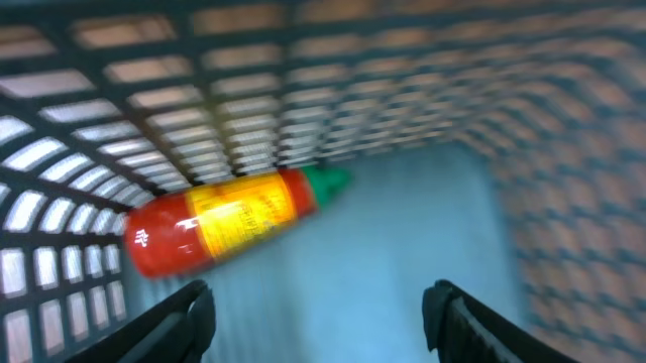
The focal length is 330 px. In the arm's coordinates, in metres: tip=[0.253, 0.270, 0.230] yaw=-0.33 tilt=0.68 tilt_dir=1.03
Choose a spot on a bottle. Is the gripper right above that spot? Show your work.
Bottle: at (200, 223)
Where the gripper would land: (283, 264)
Error right in the picture ≈ -0.063 m
Error up in the picture ≈ 0.031 m
Picture right, in the arm's axes = (cos(yaw), sin(yaw)) = (cos(-0.33), sin(-0.33)) = (0.946, -0.324)
Picture up, in the arm's axes = (-sin(yaw), cos(yaw)) = (0.324, 0.946)
Move = error right × picture right + error up × picture up = -0.063 × (0.946, -0.324) + 0.031 × (0.324, 0.946) = (-0.050, 0.050) m
New position = tip + move = (0.253, 0.270) + (-0.050, 0.050) = (0.203, 0.320) m
Distance to move = √((-0.050)² + 0.050²) = 0.071 m
Lined up (within 0.02 m)? 0.071 ≥ 0.02, so no
